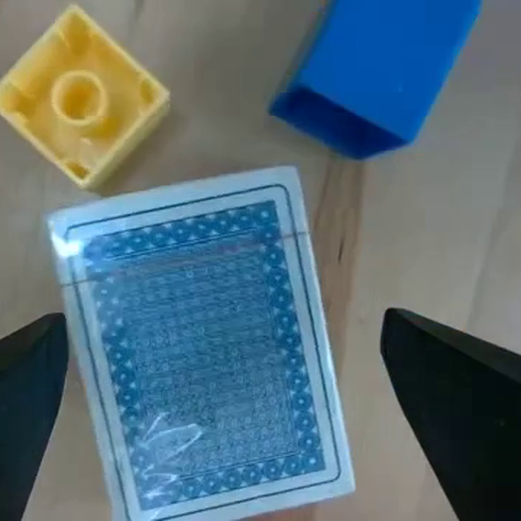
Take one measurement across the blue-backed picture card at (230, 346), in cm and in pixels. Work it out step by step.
Real span ≈ 6.1 cm
Edge pixels: (82, 376), (326, 328)
Apparent span = √((326 - 82)² + (376 - 328)²) = 249 px
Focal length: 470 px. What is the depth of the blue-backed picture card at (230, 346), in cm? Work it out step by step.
Depth = focal length · real span / apparent span = 470 · 6.1 / 249 = 11.5 cm
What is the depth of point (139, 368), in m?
0.114
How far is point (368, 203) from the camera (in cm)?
14.5
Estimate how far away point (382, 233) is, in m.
0.145
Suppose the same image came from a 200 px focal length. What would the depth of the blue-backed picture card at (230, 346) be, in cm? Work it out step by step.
Depth = focal length · real span / apparent span = 200 · 6.1 / 249 = 4.9 cm
